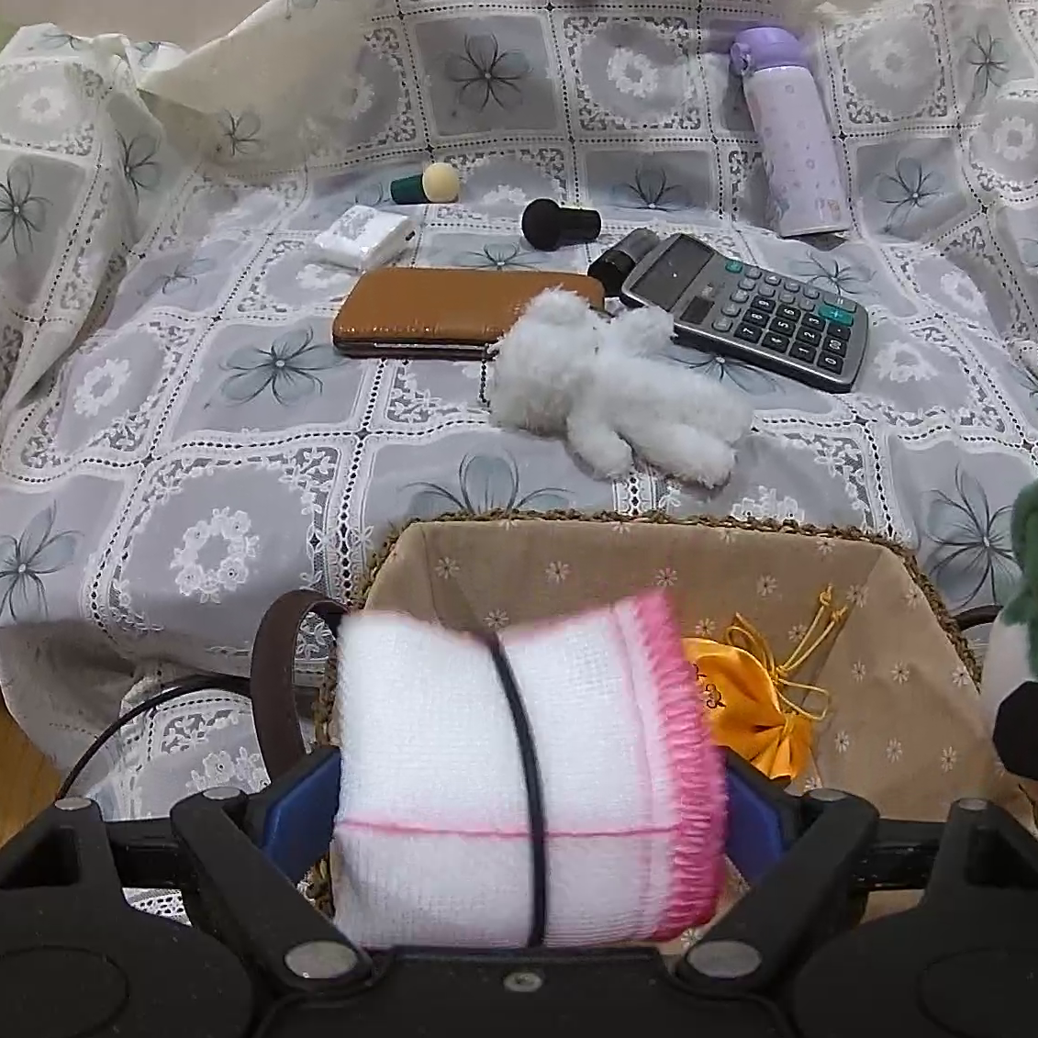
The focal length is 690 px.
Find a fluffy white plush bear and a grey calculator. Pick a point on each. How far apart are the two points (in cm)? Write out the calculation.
Fluffy white plush bear: at (573, 374), depth ≈ 27.7 cm
Grey calculator: at (731, 308), depth ≈ 37.1 cm
Offset in the image plane ≈ 13.0 cm
Depth offset = 37.1 − 27.7 = 9.4 cm
Distance = √(offset in the image plane² + depth offset²) = √(13.0² + 9.4²) = 16.0 cm
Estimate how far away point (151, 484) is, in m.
0.307
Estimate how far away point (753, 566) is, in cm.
28.6
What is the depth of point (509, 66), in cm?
42.3
